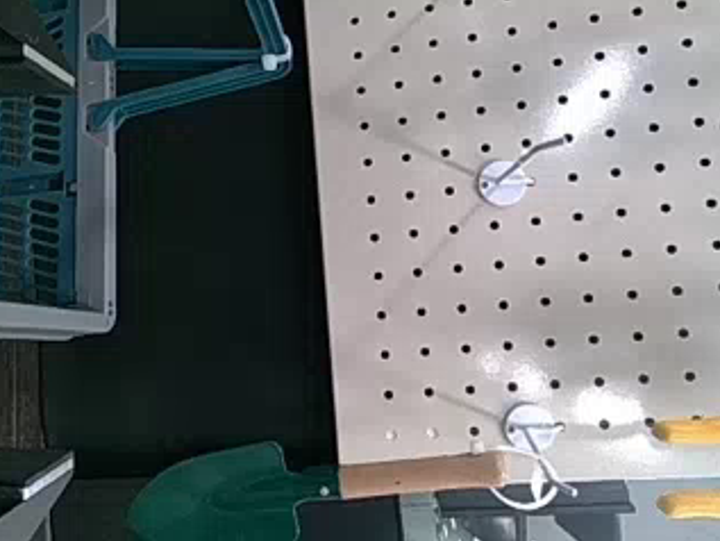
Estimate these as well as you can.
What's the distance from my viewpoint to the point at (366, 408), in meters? 0.359 meters
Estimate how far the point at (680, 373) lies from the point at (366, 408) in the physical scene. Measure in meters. 0.213 meters
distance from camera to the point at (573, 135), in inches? 14.5 inches
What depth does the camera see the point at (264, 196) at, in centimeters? 40.0 centimeters
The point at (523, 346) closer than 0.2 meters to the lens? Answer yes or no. no
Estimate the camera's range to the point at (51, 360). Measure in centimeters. 39.9 centimeters
